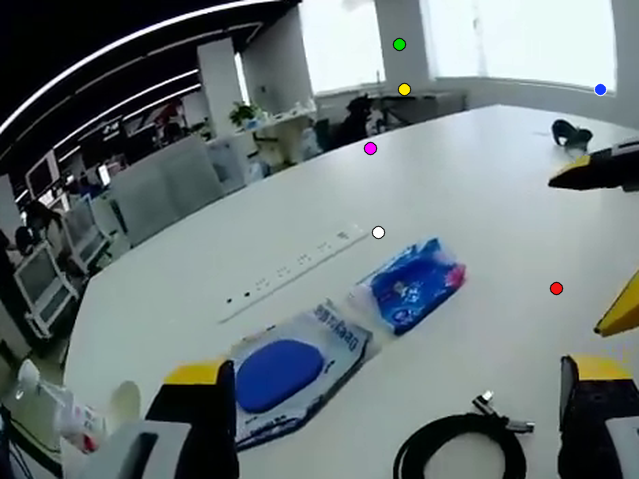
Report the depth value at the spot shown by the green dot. 94.0 inches
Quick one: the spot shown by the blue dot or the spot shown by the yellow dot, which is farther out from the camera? the spot shown by the yellow dot
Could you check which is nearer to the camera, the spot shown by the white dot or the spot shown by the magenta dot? the spot shown by the white dot
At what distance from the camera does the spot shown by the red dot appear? 10.6 inches
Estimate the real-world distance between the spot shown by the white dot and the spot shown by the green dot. 110.5 inches
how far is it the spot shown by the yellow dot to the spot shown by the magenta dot 83.7 inches
